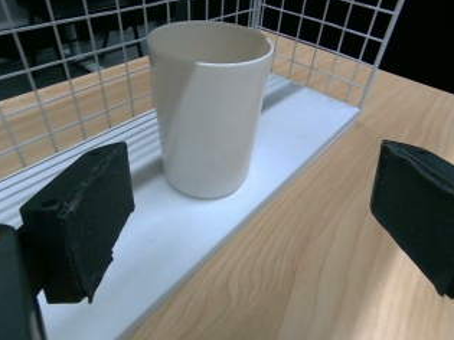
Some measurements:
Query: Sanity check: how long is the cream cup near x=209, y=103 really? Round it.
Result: 12 centimeters
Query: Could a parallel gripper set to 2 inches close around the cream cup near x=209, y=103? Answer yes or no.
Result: no
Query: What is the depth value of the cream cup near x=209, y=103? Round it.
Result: 17 centimeters
